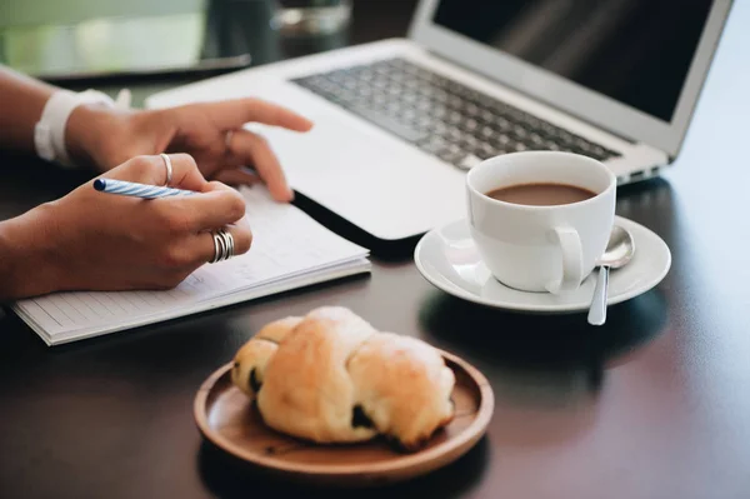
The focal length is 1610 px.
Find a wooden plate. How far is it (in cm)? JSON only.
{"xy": [339, 459], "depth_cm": 76.1}
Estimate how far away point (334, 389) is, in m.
0.756
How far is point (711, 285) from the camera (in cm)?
94.1
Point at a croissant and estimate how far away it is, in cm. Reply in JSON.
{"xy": [344, 379], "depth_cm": 75.9}
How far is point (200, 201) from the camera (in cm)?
91.8
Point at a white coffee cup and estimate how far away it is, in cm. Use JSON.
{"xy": [541, 228], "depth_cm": 88.0}
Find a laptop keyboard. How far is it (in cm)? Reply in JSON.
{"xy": [441, 114], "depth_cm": 122.2}
